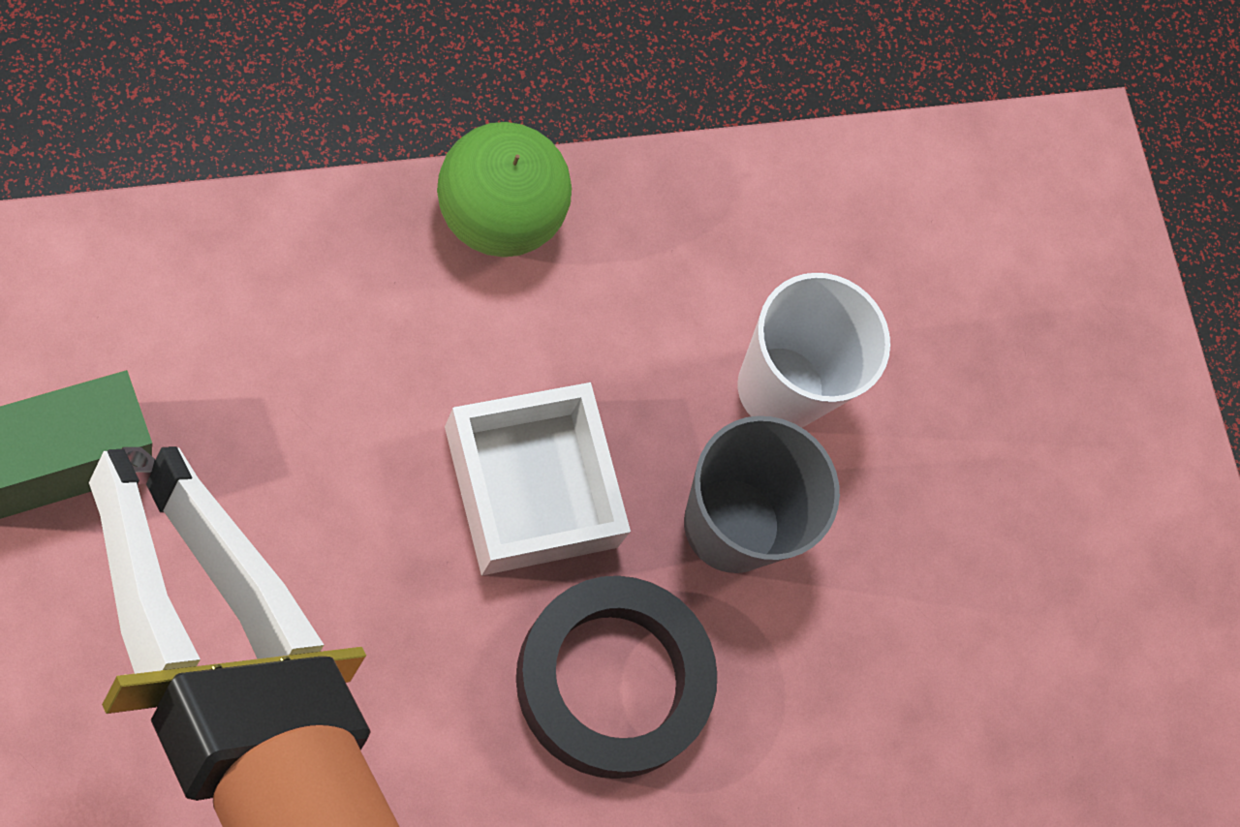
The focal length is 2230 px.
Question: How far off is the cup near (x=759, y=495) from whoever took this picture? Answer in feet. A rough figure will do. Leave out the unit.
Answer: 4

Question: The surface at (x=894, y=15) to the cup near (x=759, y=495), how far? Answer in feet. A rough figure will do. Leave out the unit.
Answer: 4

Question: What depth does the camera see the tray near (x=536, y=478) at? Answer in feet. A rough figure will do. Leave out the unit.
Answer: 4

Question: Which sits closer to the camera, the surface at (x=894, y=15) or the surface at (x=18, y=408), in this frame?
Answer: surface at (x=18, y=408)

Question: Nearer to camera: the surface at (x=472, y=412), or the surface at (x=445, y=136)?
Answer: surface at (x=472, y=412)

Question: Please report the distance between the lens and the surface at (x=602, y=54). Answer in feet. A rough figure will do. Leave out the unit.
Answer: 7

